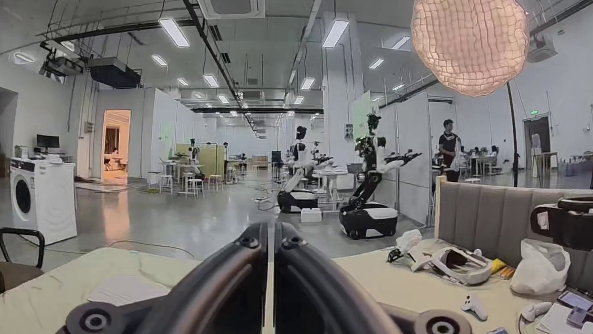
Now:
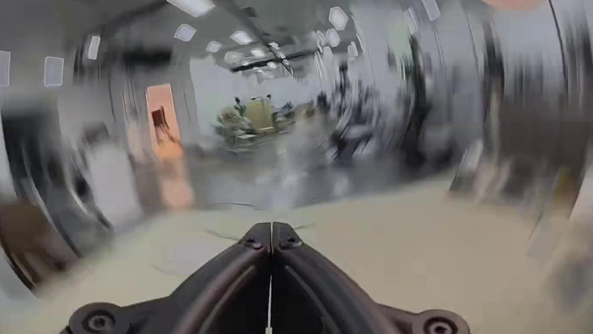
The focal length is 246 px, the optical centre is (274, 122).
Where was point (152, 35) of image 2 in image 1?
[126, 56]
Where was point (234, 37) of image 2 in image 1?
[204, 78]
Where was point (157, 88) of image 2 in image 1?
[117, 110]
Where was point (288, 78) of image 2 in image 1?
[247, 129]
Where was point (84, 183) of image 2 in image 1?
[25, 186]
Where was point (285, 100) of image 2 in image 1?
[240, 151]
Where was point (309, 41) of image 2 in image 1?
[275, 99]
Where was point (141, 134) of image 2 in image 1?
[91, 152]
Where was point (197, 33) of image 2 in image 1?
[168, 66]
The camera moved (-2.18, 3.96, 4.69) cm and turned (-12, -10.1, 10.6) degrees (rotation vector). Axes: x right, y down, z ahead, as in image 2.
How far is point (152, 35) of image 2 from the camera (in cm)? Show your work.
Same point in image 1: (126, 56)
Lens distortion: too large to triangulate
Depth by eye ≈ 708.5 cm
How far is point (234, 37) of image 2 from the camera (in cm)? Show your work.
Same point in image 1: (204, 78)
Lens distortion: small
With the camera's turn undone = (204, 78) rotated by (12, 10.1, -10.6) degrees = (235, 35)
Parallax in y = 35 − 37 = -2 px, too small to triangulate
Depth by eye ≈ 747.7 cm
